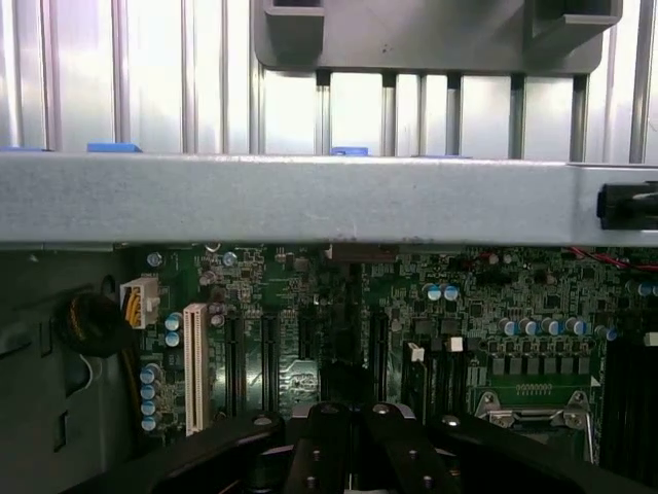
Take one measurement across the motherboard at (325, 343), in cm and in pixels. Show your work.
Actual size: about 27.4 cm
Edges: (140, 335), (605, 356)
Size in the image = sqrt((605 - 140)^2 + (356 - 335)^2) = 465 px
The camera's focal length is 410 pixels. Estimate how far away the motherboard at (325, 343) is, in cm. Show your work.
Distance = focal length * actual size / size in the image = 410 * 27.4 / 465 = 24.2 cm
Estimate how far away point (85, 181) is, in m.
0.073
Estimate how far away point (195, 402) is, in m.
0.221
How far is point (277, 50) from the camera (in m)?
0.231
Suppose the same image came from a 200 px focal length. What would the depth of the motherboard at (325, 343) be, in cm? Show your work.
Distance = focal length * actual size / size in the image = 200 * 27.4 / 465 = 11.8 cm
